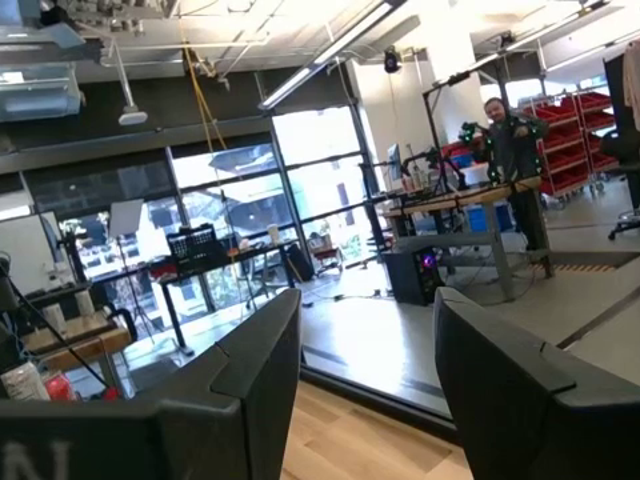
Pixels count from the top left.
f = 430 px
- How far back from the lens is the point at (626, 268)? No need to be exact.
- 294 centimetres
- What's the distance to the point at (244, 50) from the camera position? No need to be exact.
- 434 centimetres
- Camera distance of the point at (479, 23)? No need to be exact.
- 452 centimetres
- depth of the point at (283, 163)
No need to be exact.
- 510 centimetres
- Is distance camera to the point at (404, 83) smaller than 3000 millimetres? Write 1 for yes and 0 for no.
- 0
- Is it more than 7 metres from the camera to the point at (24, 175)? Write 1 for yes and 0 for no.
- 0
